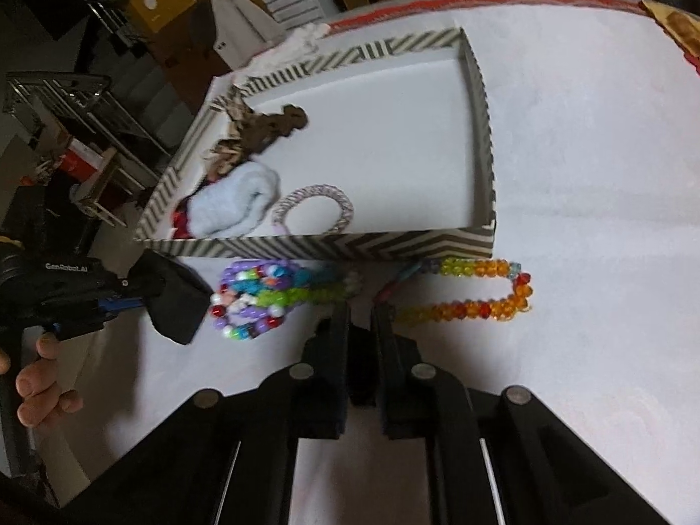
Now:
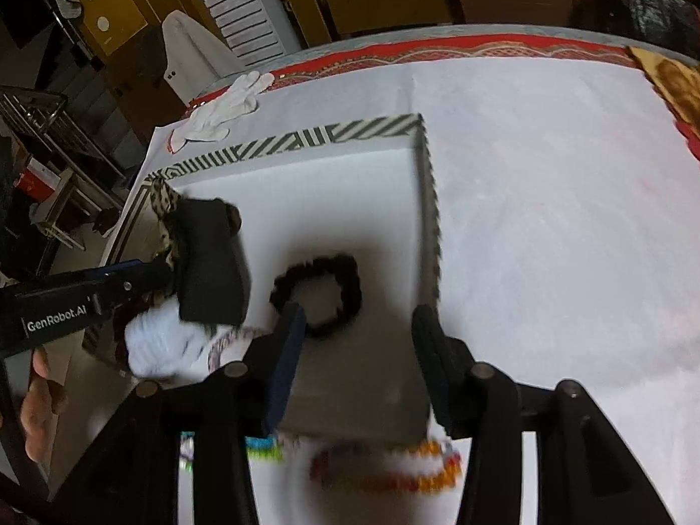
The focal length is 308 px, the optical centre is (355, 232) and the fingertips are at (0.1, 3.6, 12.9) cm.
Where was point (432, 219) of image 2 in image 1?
[481, 104]
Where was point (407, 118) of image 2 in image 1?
[451, 31]
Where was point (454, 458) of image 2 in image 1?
[523, 277]
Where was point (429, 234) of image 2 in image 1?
[479, 115]
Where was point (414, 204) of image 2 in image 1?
[463, 100]
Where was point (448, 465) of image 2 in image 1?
[517, 285]
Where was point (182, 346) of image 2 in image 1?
[247, 202]
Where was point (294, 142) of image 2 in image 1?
[357, 55]
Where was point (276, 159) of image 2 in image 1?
[339, 73]
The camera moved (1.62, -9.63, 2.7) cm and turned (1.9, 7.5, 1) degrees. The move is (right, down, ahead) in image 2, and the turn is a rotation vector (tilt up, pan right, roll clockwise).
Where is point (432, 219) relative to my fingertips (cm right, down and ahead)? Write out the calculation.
Match in image 1: (481, 104)
Lens distortion: too large to triangulate
Estimated depth ≈ 18.8 cm
Right of the camera = (x − centre x) × depth ÷ focal length = (432 − 355) × 18.8 ÷ 308 = 4.7 cm
Down from the camera = (y − centre y) × depth ÷ focal length = (219 − 232) × 18.8 ÷ 308 = -0.8 cm
From the fingertips = (right, down, depth) − fingertips = (4.7, -0.8, 18.8) − (0.1, 3.6, 12.9) = (4.6, -4.4, 5.9) cm
Would closing now pinch that exact spot? no
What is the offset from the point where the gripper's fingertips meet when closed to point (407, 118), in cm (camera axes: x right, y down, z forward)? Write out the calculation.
Match in image 1: (451, 31)
Lens distortion: too large to triangulate
Estimated depth ≈ 22.8 cm
Right of the camera ≈ 4.1 cm
Down from the camera ≈ -9.0 cm
From the fingertips = (right, down, depth) − fingertips = (4.1, -9.0, 22.8) − (0.1, 3.6, 12.9) = (4.0, -12.6, 9.9) cm
Would closing now pinch that exact spot? no
